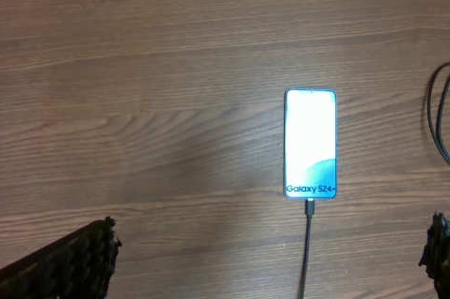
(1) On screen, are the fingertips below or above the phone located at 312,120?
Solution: The fingertips appear below the phone located at 312,120 in the photo.
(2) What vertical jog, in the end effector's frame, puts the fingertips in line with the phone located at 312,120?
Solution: The TCP, moving up or down in the gripper frame to center on the phone located at 312,120, needs to go 4.4 inches down.
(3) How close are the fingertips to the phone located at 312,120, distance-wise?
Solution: The fingertips are 14.3 inches from the phone located at 312,120.
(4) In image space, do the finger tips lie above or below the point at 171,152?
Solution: In the image, the finger tips are below the point at 171,152.
